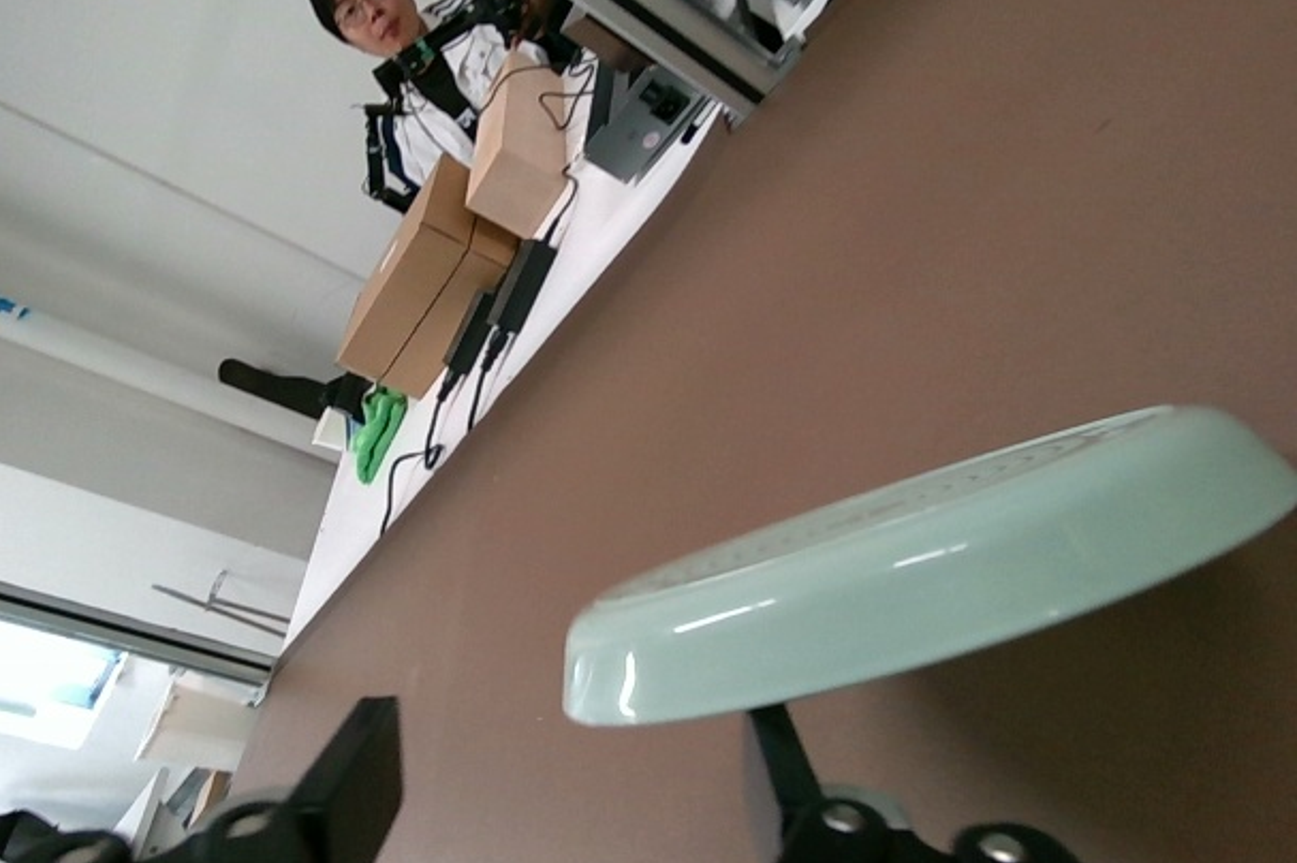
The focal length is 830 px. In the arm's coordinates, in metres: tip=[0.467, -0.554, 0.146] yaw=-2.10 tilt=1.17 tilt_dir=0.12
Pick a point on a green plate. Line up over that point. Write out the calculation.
Green plate: pixel (958, 560)
Going straight down, the gripper lands at: (584, 736)
Error right in the image ≈ 0.078 m
Error up in the image ≈ 0.007 m
Image right, in the arm's axes = (cos(yaw), sin(yaw)) = (cos(-2.10), sin(-2.10)) = (-0.505, -0.863)
Image up, in the arm's axes = (-sin(yaw), cos(yaw)) = (0.863, -0.505)
Move = error right × image right + error up × image up = 0.078 × (-0.505, -0.863) + 0.007 × (0.863, -0.505) = (-0.033, -0.071) m
New position = tip + move = (0.467, -0.554) + (-0.033, -0.071) = (0.434, -0.625) m
Distance to move = √((-0.033)² + (-0.071)²) = 0.078 m
Already lined up (within 0.02 m)? 0.078 ≥ 0.02, so no
